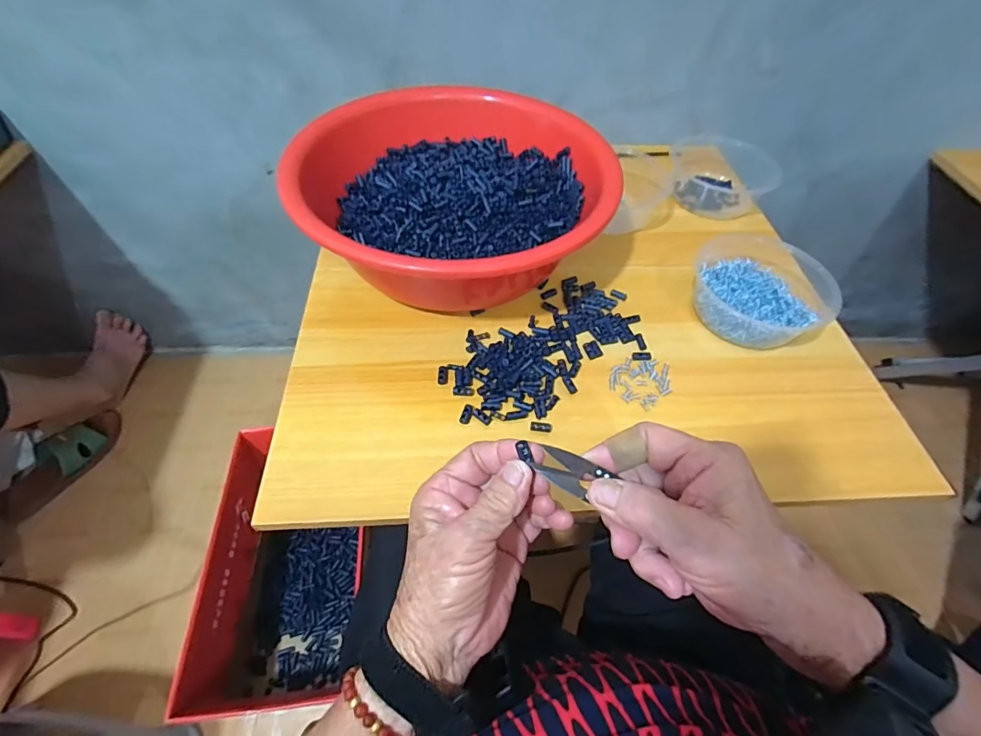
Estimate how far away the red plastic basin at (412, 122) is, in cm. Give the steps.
Edges: (278, 194), (622, 194)
True size ≈ 39.4 cm
Size in pixels = 622 - 278 = 344 px
Focal length ≈ 460 px
Depth = focal length * true size / size in pixels = 460 * 39.4 / 344 = 52.7 cm
